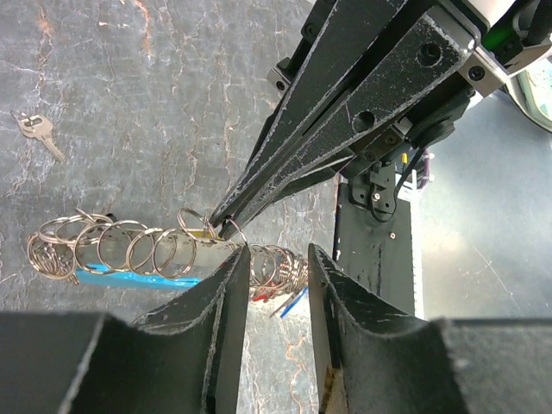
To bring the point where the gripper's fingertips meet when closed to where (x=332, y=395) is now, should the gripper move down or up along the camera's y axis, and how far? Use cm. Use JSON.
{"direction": "down", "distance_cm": 2.4}

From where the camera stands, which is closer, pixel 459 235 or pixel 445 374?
pixel 445 374

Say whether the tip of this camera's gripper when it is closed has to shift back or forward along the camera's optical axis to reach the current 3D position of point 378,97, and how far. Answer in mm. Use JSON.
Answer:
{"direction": "back", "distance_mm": 20}

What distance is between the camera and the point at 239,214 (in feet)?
0.503

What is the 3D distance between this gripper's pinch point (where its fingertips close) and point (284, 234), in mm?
230

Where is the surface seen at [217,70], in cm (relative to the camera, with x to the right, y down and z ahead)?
(-8.0, -17.4, 42.5)

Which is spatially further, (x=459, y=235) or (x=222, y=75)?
(x=459, y=235)

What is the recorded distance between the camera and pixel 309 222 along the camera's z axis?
398 millimetres

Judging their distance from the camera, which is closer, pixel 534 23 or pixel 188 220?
pixel 534 23

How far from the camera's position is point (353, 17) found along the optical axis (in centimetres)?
12.2

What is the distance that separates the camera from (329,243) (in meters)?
0.399

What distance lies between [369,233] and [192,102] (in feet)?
0.874

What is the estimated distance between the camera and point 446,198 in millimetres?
512

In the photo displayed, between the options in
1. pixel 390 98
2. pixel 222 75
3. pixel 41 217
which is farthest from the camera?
pixel 222 75

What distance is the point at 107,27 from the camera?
38.2 cm

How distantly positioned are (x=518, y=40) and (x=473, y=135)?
43.8 centimetres

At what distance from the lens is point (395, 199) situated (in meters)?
0.443

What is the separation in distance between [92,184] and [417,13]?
0.301 metres

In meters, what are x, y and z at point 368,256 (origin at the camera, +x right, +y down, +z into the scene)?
(0.107, 0.059, 0.413)

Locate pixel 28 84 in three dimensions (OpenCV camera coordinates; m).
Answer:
(-0.243, -0.119, 0.323)

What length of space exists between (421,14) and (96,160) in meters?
0.307

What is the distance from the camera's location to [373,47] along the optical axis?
0.127 m

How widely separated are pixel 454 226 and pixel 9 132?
0.544 m

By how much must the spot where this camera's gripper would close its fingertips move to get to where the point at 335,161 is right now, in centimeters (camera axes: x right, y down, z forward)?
(3.0, -4.2, 2.4)

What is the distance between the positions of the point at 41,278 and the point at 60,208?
2.42 inches

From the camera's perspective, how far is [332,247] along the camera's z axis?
399 millimetres

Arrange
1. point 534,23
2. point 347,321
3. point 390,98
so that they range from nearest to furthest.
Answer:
point 347,321 < point 390,98 < point 534,23
